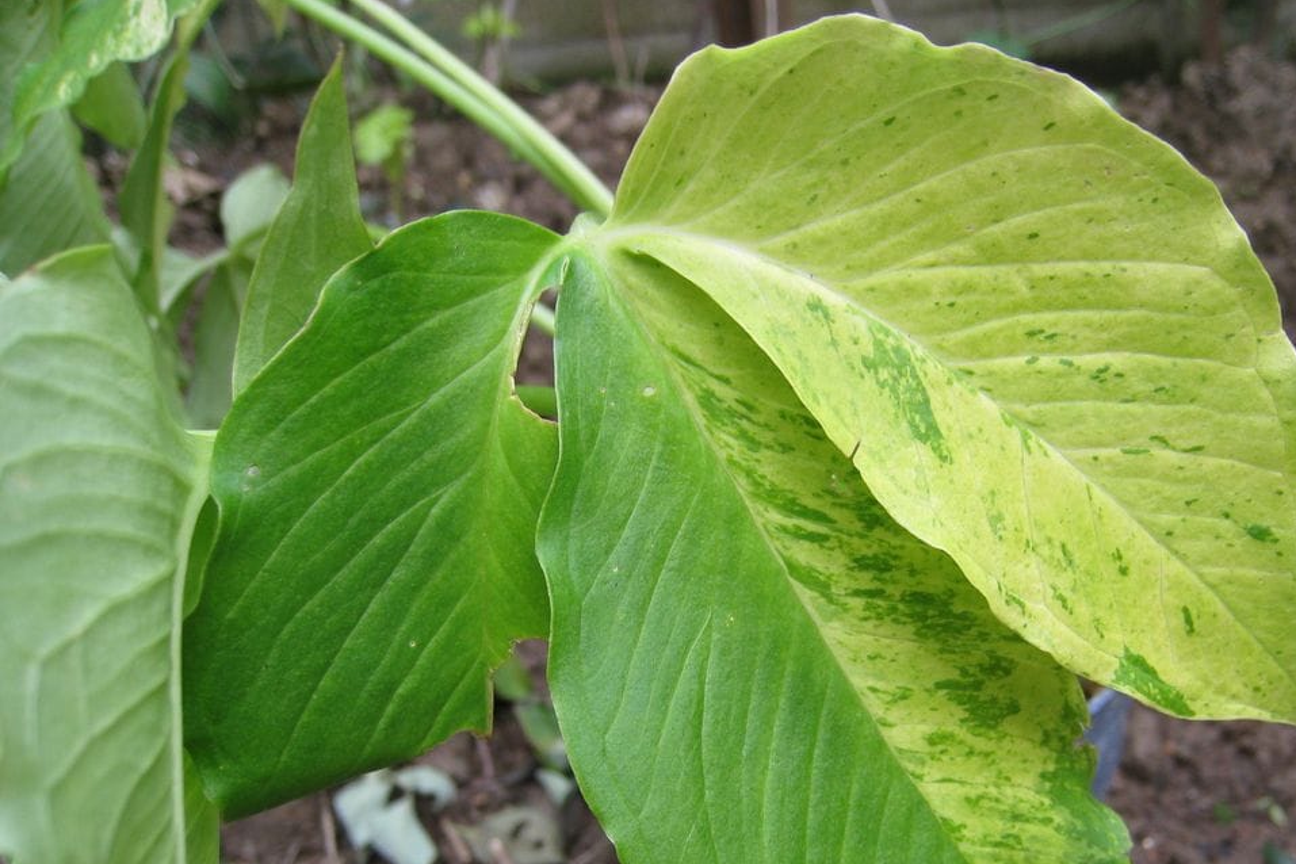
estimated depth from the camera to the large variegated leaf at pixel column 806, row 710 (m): 0.29
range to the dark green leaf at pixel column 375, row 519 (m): 0.28
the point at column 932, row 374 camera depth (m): 0.27
